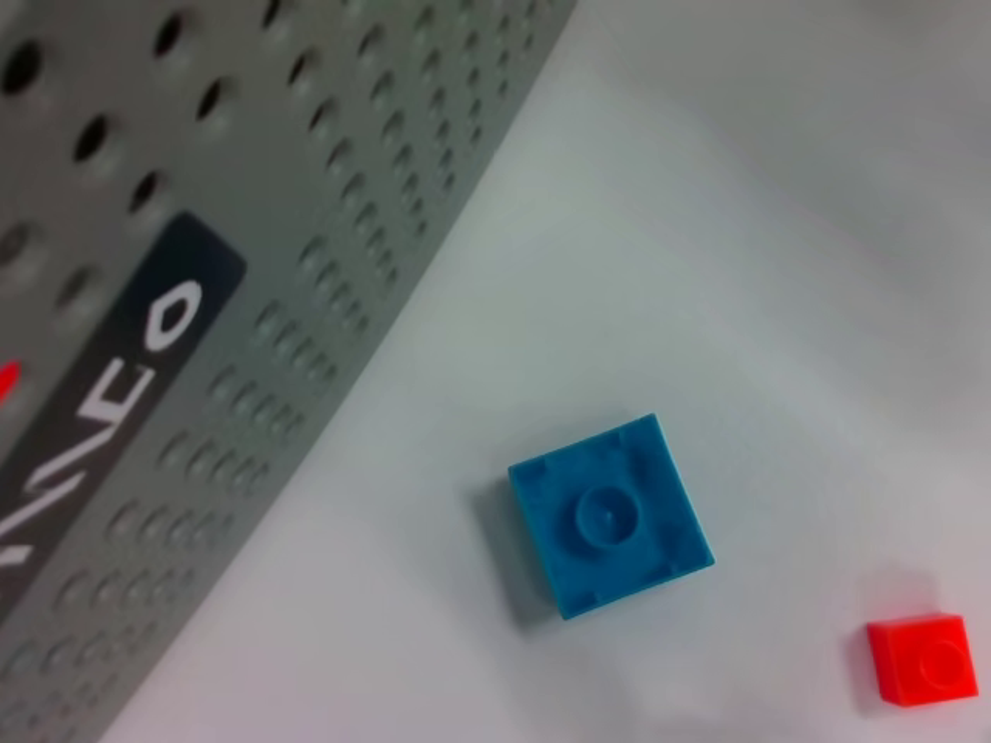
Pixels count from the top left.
Question: What is the true 3D distance from the blue block at (x=610, y=517) to the red block at (x=923, y=664)?
Answer: Approximately 2.6 inches

Question: Ignore everything else; how wide is the blue block at (x=610, y=517)?
Answer: Approximately 1.2 inches

